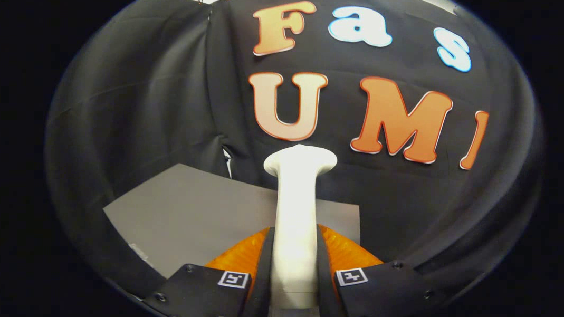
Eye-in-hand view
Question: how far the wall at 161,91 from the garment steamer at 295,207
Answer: 29.2 in

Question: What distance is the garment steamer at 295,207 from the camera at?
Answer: 5.4 in

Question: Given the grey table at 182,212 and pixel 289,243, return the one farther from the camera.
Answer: the grey table at 182,212

